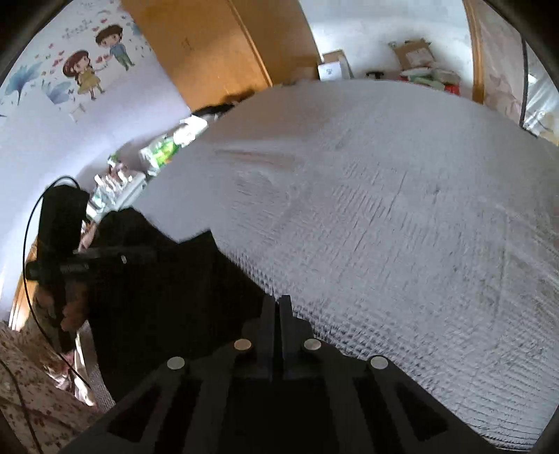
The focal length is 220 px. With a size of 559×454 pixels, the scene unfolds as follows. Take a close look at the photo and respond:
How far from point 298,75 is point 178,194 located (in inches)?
42.35

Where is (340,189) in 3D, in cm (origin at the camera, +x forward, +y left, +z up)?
(18.2, -5.7, 4.9)

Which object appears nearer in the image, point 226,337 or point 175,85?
point 226,337

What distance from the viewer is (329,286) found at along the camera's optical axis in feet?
0.453

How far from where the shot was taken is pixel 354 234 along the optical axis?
0.153m

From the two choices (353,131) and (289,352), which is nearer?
(289,352)

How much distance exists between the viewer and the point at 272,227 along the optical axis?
0.185m

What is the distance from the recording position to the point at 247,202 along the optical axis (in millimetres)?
217

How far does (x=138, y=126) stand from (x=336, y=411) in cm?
161.7

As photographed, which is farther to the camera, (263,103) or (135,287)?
(263,103)

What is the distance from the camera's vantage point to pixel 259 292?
0.153 m

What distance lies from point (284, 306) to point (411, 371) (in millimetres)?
87

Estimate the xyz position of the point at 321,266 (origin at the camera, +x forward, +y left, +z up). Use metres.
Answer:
(0.148, -0.031, -0.016)

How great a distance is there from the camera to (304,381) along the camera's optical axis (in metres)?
0.065

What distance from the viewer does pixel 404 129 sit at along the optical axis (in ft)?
0.662

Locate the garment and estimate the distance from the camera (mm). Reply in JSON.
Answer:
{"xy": [168, 297], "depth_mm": 176}

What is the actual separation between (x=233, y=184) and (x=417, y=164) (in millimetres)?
206

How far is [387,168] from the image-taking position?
0.177 metres
